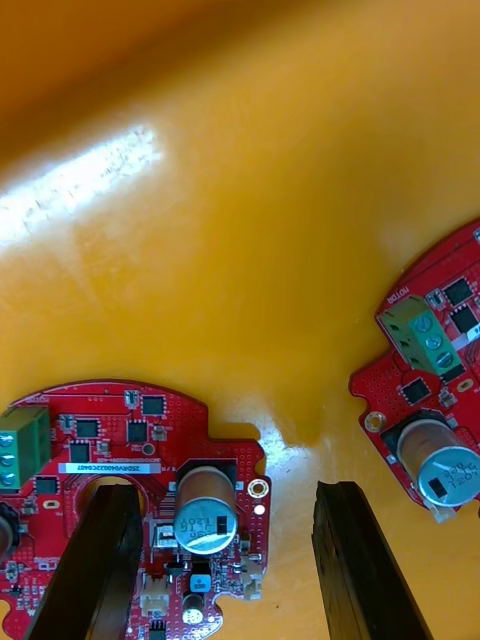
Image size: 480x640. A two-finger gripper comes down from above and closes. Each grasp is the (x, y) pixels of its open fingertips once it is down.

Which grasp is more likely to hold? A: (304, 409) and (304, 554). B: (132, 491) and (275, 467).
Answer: B

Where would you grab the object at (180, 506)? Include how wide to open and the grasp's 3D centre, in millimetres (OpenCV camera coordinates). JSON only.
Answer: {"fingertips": [[137, 496], [274, 492]], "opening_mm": 38, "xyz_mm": [-7, 51, 108]}

